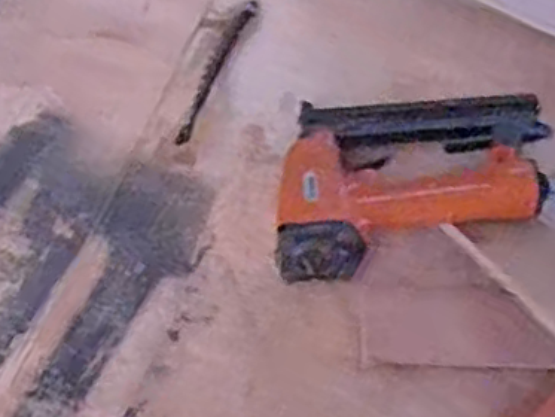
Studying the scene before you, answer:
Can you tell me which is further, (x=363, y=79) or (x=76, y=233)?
(x=363, y=79)

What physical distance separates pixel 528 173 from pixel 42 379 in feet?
1.306

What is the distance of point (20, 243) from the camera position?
66.1 cm

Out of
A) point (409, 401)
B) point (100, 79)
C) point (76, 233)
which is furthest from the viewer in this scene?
point (100, 79)

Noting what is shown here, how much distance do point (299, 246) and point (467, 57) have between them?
0.853ft

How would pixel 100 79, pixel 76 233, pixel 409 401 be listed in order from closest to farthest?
pixel 409 401
pixel 76 233
pixel 100 79

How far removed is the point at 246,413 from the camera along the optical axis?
0.591 meters

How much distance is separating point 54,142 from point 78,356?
0.193 metres

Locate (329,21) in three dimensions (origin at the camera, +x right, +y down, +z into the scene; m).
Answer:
(0.047, -0.170, 0.775)

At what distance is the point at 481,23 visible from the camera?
0.750 meters

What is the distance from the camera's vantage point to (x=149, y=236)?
670 millimetres

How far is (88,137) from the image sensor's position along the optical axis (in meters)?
0.707

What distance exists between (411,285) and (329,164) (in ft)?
0.373

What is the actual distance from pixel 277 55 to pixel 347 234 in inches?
9.23

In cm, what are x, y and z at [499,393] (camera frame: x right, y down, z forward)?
(15.9, 13.3, 60.4)

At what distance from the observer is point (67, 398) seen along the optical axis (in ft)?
1.976

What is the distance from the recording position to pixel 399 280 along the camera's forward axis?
631 mm

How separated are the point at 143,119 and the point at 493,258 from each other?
31.2 centimetres

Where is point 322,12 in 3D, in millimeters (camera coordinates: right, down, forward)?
(41, -180, 782)

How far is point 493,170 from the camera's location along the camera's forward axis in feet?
2.148

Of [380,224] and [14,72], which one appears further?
[14,72]

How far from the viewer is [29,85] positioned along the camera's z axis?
725mm
